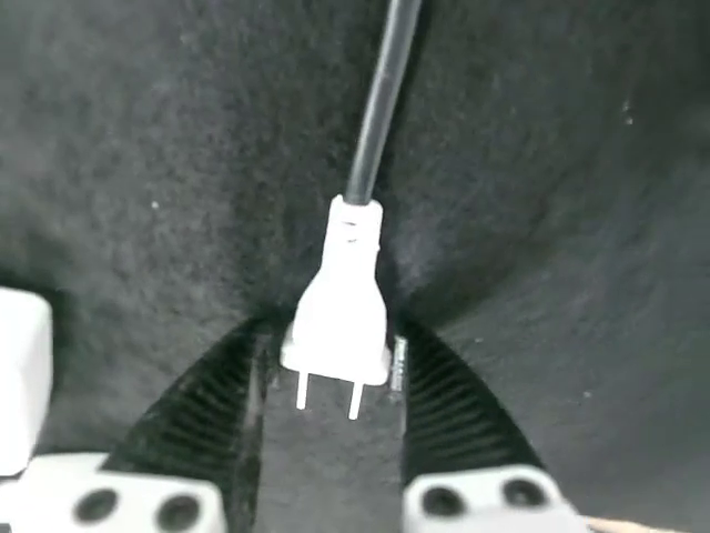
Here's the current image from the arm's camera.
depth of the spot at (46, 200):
0.100 m
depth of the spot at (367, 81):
0.087 m
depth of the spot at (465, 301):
0.116 m
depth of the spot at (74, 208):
0.102 m
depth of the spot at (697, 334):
0.121 m
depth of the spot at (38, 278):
0.111 m
